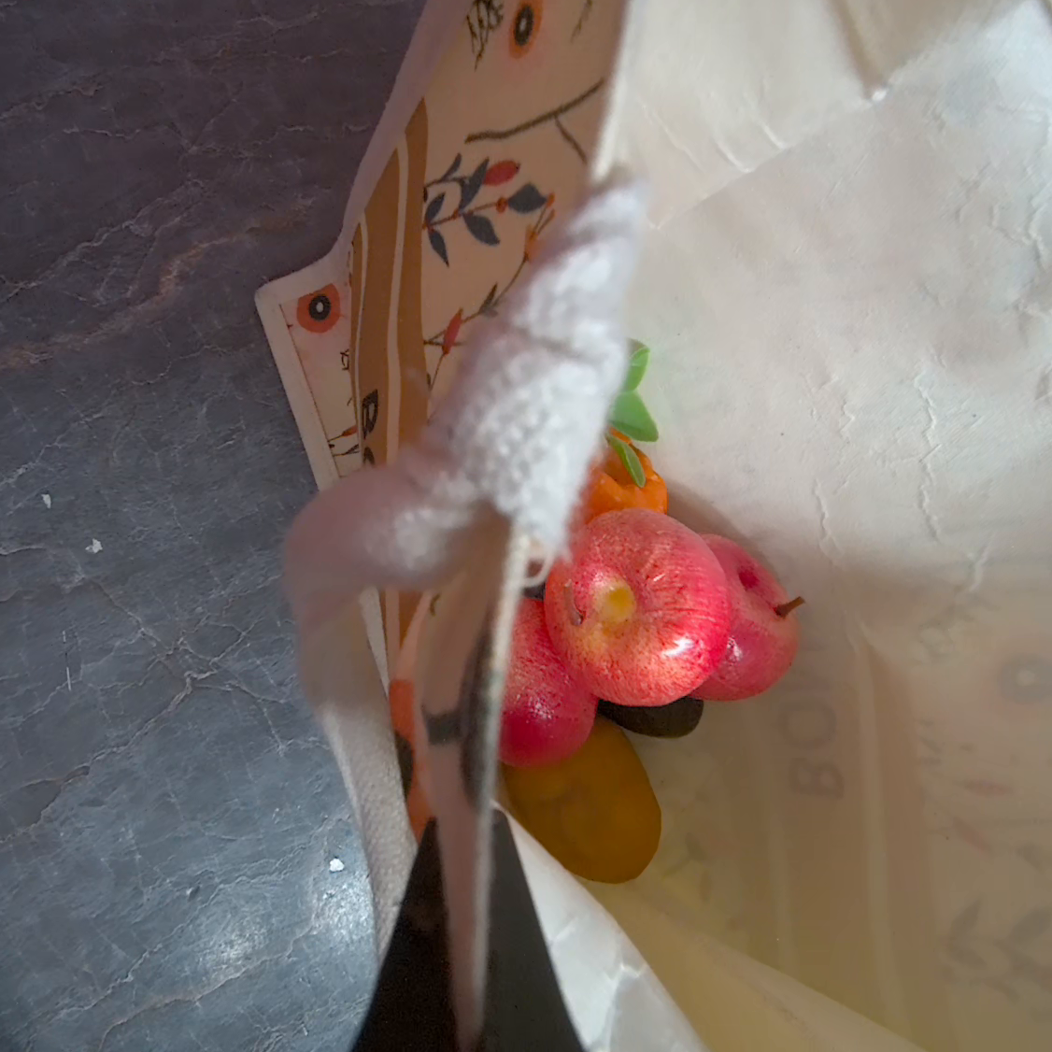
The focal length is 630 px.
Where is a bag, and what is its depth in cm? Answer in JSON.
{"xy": [997, 301], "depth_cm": 21.0}
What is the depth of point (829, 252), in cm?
23.4
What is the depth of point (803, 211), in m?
0.233
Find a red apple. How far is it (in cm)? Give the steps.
Position in the image: (635, 593)
Endpoints: (584, 687), (694, 533)
Size in the image = sqrt((694 - 584)^2 + (687 - 533)^2) = 189 px
Physical size ≈ 5.8 cm
Depth = focal length * physical size / size in the image = 630 * 5.8 / 189 = 19.3 cm
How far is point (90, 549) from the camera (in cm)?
29.4
